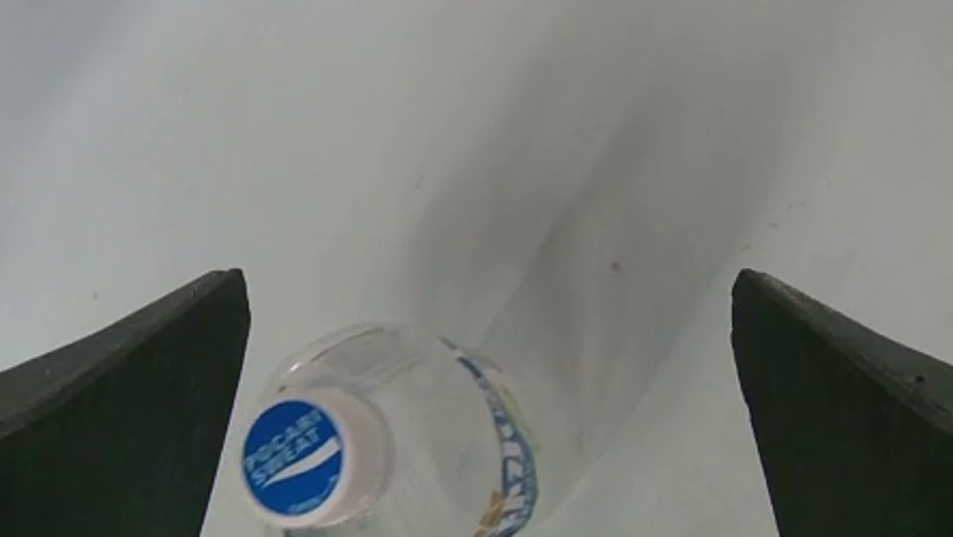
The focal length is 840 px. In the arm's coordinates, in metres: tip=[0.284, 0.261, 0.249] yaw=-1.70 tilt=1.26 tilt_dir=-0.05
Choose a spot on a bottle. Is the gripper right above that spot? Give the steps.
Bottle: at (441, 458)
Spot straight below the gripper: (630, 418)
Offset right in the image ≈ -0.032 m
Offset up in the image ≈ -0.024 m
Image right, in the arm's axes = (cos(yaw), sin(yaw)) = (cos(-1.70), sin(-1.70)) = (-0.129, -0.992)
Image up, in the arm's axes = (-sin(yaw), cos(yaw)) = (0.992, -0.129)
Move = offset right · image right + offset up · image up = -0.032 · (-0.129, -0.992) + (-0.024) · (0.992, -0.129) = (-0.020, 0.035) m
Target = tip + move = (0.284, 0.261) + (-0.020, 0.035) = (0.264, 0.296) m
Length of the move = √((-0.020)² + 0.035²) = 0.040 m
Lined up (within 0.02 m)? 0.040 ≥ 0.02, so no
